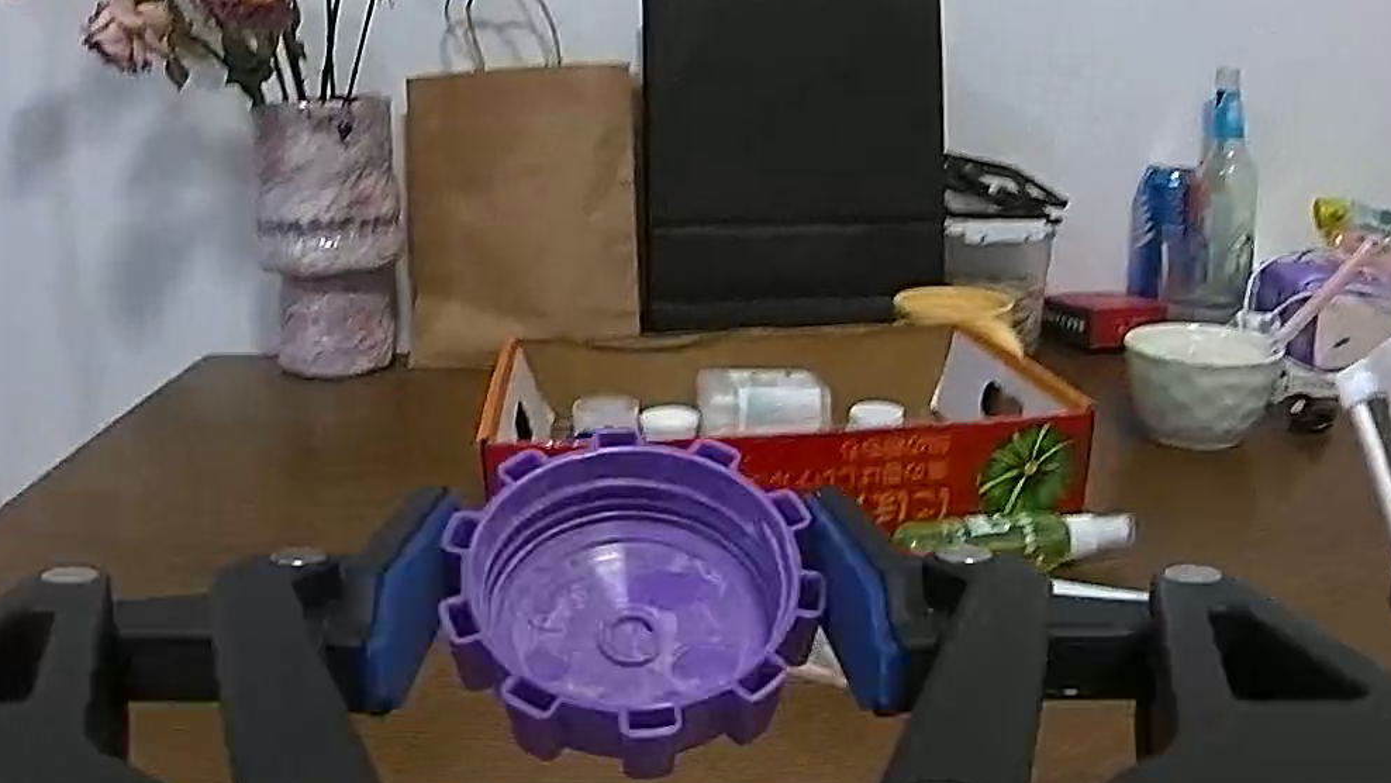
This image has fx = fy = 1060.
If the camera were centred on the purple cap near <637, 600> and should pan to centre the flower vase, which pan direction would be an error, right or left?
=> Right
Pushing the purple cap near <637, 600> over toward the flower vase: left or right, camera view?
=> Left
Cropping slivers off the image's upper edge, which object is lost sooner, the purple cap near <637, 600> or the flower vase?
=> The flower vase
If a cord tied at the lens exactly reached the flower vase, would it be too short for the purple cap near <637, 600>?
=> No
